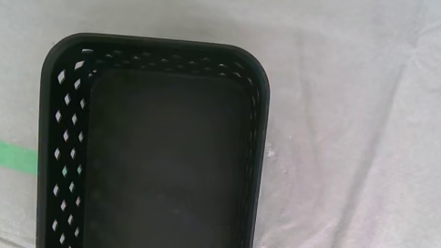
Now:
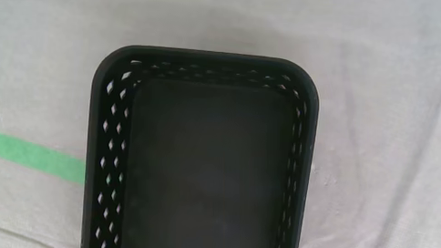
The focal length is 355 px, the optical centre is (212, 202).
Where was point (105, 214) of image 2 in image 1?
[62, 207]
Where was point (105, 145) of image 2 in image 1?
[59, 136]
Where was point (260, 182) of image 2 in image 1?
[220, 172]
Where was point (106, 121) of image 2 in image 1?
[58, 112]
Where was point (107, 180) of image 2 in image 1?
[64, 172]
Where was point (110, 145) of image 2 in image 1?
[65, 136]
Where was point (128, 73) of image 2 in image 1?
[81, 62]
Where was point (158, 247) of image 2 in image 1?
[121, 239]
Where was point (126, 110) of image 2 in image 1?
[82, 101]
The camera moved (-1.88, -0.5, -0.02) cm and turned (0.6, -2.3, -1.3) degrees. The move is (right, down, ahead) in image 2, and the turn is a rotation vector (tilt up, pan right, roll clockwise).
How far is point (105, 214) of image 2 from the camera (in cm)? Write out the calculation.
Match in image 1: (62, 207)
Lens distortion: small
Without the rotation = (62, 207) rotated by (-0.6, 2.3, 1.3) degrees = (78, 207)
Disparity in x = 78 − 105 = -27 px
Pixels from centre = 78 − 212 = -134 px
Depth = (focal length × move right − pixels from centre × move ahead) / disparity = (355 × (-1.88) − (-134) × (-0.02)) / (-27) = (-667.4 − 2.68) / (-27) = -670.08 / (-27) = 24.8 cm
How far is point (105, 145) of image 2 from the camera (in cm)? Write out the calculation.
Match in image 1: (59, 136)
Lens distortion: small
Without the rotation = (59, 136) rotated by (-0.6, 2.3, 1.3) degrees = (77, 138)
Disparity in x = 77 − 105 = -28 px
Pixels from centre = 77 − 212 = -135 px
Depth = (focal length × move right − pixels from centre × move ahead) / disparity = (355 × (-1.88) − (-135) × (-0.02)) / (-28) = (-667.4 − 2.7) / (-28) = -670.1 / (-28) = 23.9 cm
